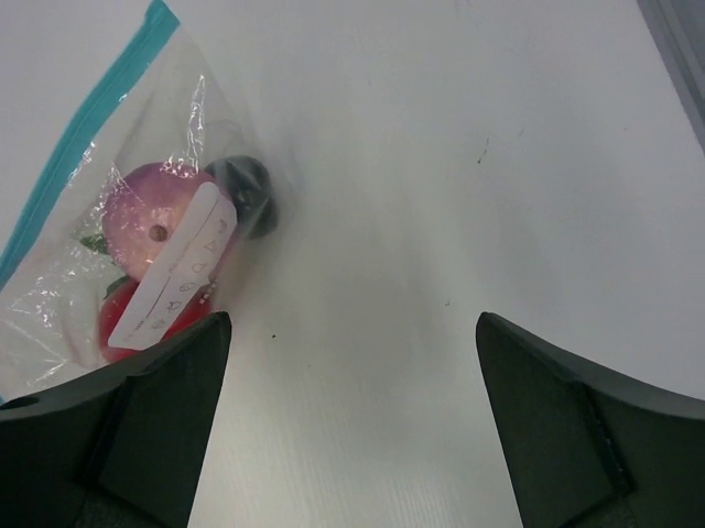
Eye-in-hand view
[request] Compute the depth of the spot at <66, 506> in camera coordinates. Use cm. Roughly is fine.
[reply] 7
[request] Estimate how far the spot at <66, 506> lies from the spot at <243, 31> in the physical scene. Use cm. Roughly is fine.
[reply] 41
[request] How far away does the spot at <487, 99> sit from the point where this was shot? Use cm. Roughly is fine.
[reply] 37
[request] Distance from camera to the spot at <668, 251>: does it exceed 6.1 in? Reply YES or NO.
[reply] YES
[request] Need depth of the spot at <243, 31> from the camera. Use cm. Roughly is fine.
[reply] 38
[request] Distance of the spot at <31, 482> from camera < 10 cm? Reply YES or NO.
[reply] YES
